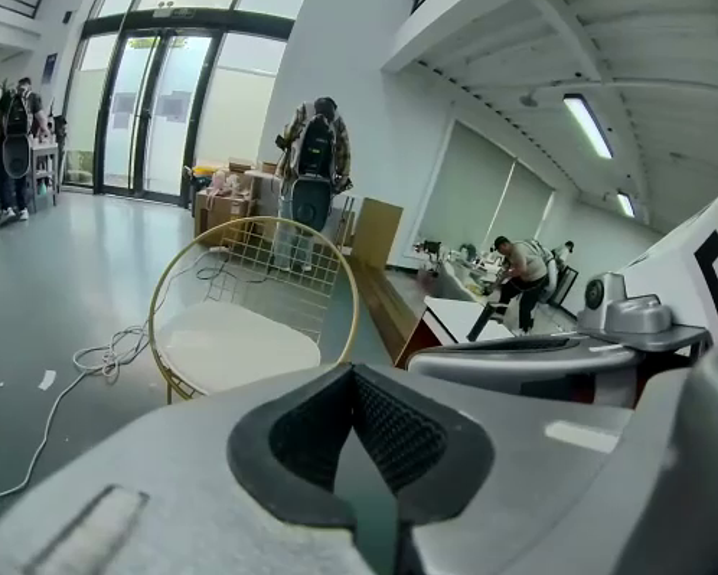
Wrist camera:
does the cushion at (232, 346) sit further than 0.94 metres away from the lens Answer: nope
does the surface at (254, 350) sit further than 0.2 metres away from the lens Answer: yep
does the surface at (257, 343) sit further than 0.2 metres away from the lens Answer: yep
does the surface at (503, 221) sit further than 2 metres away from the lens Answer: yep
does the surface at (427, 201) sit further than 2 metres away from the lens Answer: yep
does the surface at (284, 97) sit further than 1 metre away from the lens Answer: yep
